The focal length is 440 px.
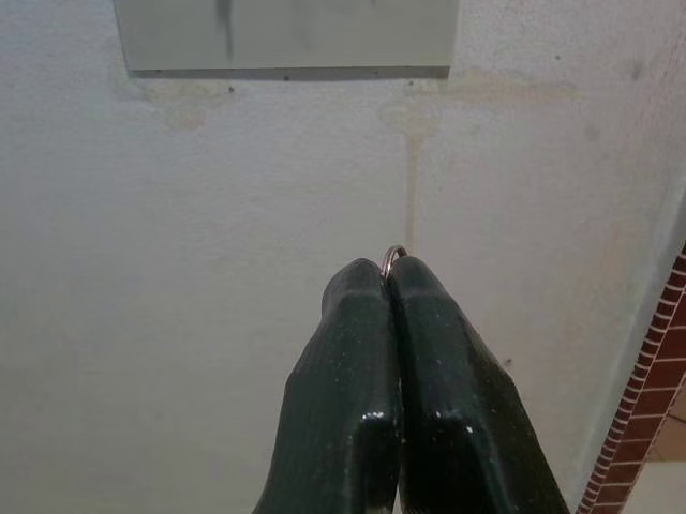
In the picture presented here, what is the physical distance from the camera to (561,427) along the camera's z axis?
2.147 feet

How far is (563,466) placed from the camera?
70.0 centimetres

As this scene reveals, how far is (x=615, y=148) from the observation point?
449mm

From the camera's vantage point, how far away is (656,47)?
403mm

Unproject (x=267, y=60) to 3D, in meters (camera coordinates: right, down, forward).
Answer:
(-0.066, -0.175, 0.401)

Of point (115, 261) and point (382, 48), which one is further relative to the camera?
point (115, 261)

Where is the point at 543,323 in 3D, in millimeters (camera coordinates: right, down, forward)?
(261, 93, 556)

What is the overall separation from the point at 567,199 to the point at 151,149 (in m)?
0.443

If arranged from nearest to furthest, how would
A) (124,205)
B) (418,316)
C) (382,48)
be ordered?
1. (418,316)
2. (382,48)
3. (124,205)

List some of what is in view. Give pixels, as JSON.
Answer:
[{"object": "thin metal ring", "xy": [393, 254]}]

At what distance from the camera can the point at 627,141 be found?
0.445 meters

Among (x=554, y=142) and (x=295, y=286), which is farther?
(x=295, y=286)

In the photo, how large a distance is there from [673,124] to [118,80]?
0.546 m

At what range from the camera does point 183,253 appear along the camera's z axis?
1.651 ft

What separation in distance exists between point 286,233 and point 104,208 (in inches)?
7.80

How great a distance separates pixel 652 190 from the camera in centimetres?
47.1

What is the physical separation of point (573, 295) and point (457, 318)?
1.764 ft

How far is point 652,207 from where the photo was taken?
48.0cm
